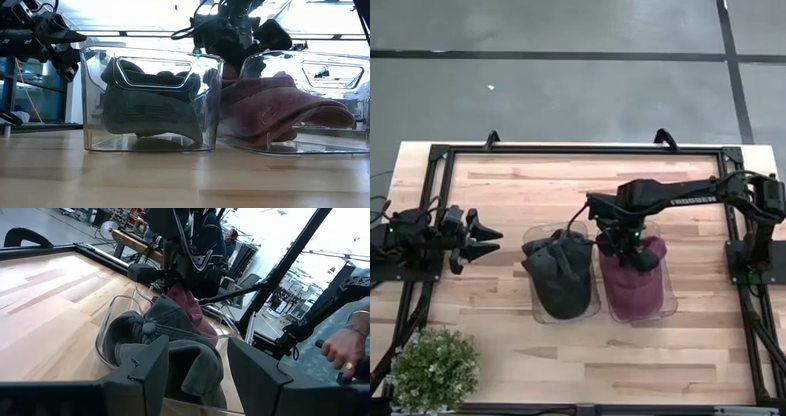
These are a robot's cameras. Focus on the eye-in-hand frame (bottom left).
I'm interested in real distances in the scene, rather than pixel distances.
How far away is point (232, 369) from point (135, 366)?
0.05 meters

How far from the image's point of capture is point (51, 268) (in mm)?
503

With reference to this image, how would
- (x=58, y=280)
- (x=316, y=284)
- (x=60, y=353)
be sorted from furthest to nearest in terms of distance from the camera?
1. (x=316, y=284)
2. (x=58, y=280)
3. (x=60, y=353)

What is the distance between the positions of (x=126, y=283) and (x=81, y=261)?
17.2cm

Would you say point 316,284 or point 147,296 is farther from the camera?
point 316,284

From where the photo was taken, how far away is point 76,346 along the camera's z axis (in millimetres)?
317

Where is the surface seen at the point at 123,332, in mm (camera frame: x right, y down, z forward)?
(-92, 28, 273)

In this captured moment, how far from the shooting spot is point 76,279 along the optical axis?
51.6 centimetres

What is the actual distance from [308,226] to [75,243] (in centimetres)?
86.4

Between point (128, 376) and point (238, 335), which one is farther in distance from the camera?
point (238, 335)

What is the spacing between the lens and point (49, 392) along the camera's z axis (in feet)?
0.11

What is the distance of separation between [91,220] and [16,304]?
14.686 ft

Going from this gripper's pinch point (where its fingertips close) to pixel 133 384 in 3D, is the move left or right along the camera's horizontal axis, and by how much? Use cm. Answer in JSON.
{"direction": "left", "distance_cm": 2.6}

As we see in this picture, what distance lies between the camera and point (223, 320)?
84.0 centimetres

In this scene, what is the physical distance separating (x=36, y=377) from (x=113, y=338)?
0.347ft

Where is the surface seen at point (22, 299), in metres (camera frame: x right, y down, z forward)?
(-0.309, -0.026, 0.350)

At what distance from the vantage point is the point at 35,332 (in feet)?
0.98

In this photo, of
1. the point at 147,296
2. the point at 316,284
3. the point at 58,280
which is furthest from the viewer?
the point at 316,284

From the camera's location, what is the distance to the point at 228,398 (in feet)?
1.27

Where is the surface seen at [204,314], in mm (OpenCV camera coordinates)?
(77, 5, 804)

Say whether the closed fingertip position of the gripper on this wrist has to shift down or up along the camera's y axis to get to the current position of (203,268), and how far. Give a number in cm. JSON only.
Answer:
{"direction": "up", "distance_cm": 10.5}

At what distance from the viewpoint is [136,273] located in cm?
33.3

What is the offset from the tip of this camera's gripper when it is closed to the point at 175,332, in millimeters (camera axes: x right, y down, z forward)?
(-26, 9, 158)

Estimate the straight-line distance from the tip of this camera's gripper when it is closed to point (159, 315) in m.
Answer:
0.18

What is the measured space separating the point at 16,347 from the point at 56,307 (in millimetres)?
130

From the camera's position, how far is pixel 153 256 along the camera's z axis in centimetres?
149.3

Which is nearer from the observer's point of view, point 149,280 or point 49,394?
point 49,394
